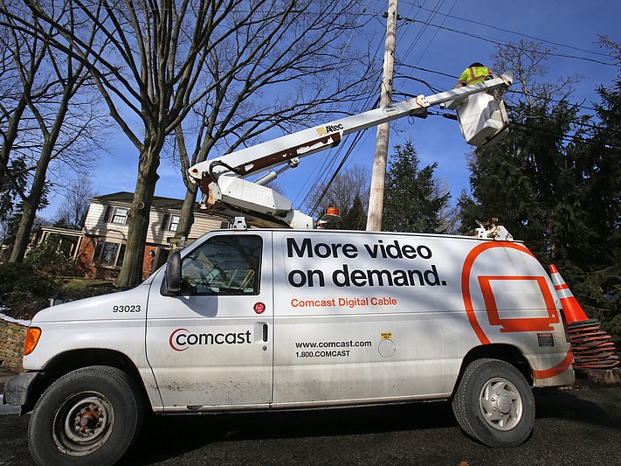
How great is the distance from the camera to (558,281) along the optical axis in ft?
15.0

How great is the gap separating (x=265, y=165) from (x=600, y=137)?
9.66m

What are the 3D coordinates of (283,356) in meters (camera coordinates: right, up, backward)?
(-0.24, -1.08, -3.36)

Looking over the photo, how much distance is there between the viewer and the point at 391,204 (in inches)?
929

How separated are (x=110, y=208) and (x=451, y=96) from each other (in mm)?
26834

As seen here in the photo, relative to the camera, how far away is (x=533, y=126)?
10176 millimetres

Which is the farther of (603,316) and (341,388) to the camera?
(603,316)

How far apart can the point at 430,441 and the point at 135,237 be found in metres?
8.66

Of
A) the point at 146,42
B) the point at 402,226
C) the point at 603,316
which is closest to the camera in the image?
the point at 603,316

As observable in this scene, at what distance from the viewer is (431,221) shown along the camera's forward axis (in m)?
24.2

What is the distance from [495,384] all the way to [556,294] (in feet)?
4.25

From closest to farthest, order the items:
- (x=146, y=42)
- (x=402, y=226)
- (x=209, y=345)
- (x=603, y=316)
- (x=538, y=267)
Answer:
(x=209, y=345) < (x=538, y=267) < (x=603, y=316) < (x=146, y=42) < (x=402, y=226)

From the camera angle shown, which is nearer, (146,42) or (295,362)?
(295,362)

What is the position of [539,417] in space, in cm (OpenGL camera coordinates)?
(269, -217, -464)

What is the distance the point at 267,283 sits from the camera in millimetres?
3519

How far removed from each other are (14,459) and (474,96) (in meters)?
7.84

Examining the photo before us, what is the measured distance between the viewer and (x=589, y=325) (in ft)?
15.0

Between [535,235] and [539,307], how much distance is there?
749 cm

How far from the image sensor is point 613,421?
467cm

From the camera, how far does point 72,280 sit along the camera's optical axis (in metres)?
19.5

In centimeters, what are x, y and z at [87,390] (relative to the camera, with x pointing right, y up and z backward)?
(-182, -129, -308)

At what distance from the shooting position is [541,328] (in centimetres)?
401

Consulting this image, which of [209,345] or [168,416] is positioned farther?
[168,416]
